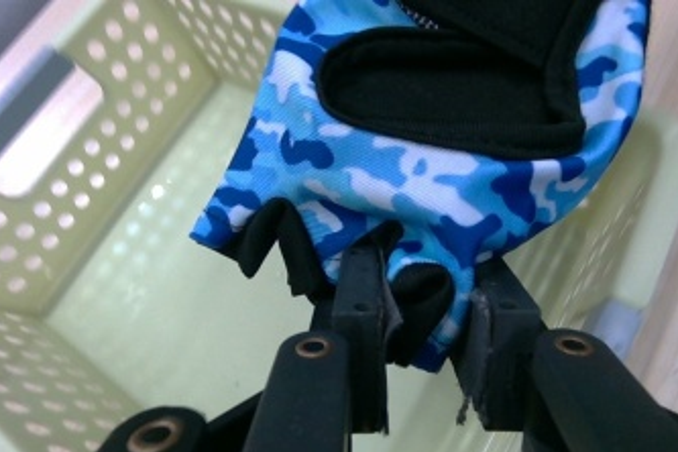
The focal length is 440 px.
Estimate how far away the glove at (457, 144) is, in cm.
8.4
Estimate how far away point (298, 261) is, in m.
0.097
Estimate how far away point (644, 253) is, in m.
0.131
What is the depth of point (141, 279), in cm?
26.5
